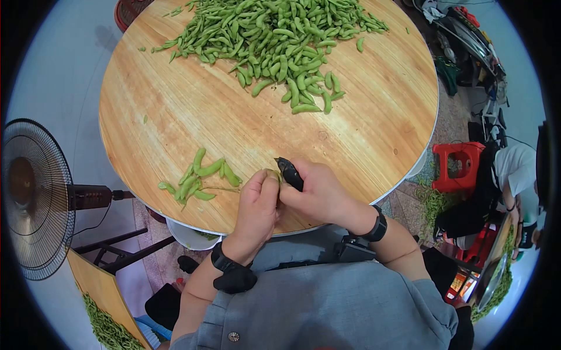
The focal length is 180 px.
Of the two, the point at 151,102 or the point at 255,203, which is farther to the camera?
the point at 151,102

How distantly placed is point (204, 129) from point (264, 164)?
135 millimetres

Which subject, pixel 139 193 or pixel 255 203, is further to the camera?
pixel 139 193

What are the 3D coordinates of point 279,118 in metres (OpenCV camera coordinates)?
(0.003, -0.090, 0.320)

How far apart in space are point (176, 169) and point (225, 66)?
0.240 metres

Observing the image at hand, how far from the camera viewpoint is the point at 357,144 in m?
0.316

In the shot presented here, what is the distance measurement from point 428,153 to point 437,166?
14.7cm

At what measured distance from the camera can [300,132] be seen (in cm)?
31.8

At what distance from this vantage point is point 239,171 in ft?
1.023

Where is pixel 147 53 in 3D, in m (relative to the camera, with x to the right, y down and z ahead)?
(-0.384, -0.337, 0.338)

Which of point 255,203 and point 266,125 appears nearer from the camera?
point 255,203

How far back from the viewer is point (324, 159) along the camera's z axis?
0.314m

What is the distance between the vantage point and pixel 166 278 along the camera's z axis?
1.063 meters

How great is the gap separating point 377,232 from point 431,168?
1.377 meters

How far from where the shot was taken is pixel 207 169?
0.998 feet

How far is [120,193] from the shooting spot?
64.2cm

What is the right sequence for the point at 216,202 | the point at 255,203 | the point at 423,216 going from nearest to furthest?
the point at 255,203
the point at 216,202
the point at 423,216

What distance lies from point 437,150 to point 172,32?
1775 mm

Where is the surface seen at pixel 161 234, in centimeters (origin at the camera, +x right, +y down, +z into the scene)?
(-87.9, 50.5, 107.2)

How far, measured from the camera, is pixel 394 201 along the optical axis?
1.058 metres

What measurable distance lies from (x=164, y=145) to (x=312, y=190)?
12.06 inches

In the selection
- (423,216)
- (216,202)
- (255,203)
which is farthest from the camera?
(423,216)

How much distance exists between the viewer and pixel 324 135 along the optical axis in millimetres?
317
